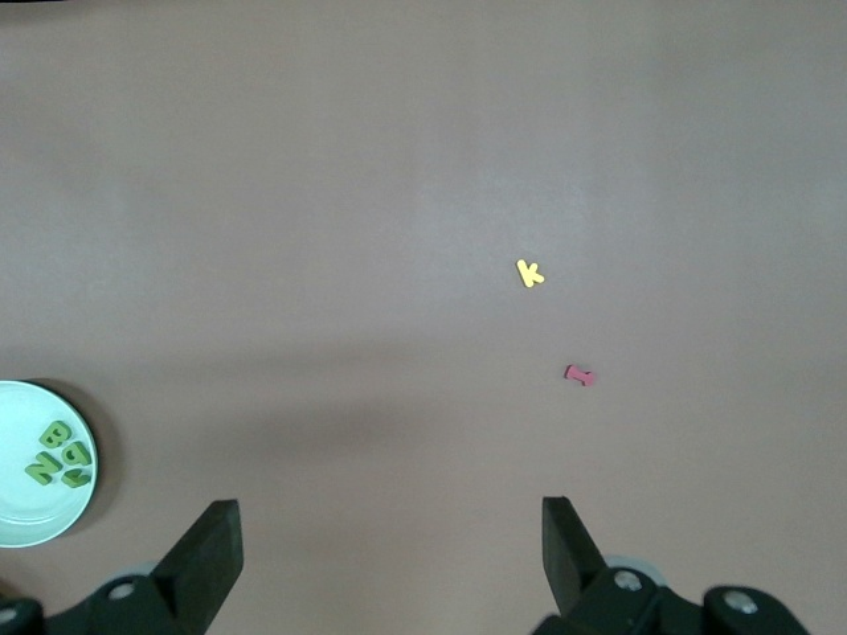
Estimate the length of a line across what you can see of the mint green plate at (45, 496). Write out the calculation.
Physical span ≈ 17.5 cm
Edges: (48, 390), (48, 540)
Span in the image = 540 - 390 = 150 px
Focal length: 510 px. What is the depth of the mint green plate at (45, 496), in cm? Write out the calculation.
Distance from the camera = focal length * physical span / span in the image = 510 * 17.5 / 150 = 59.5 cm
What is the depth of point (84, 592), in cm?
63.2
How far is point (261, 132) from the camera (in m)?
0.592
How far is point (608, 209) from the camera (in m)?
0.599
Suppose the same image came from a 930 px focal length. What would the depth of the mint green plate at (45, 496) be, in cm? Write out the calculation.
Distance from the camera = focal length * physical span / span in the image = 930 * 17.5 / 150 = 108.5 cm
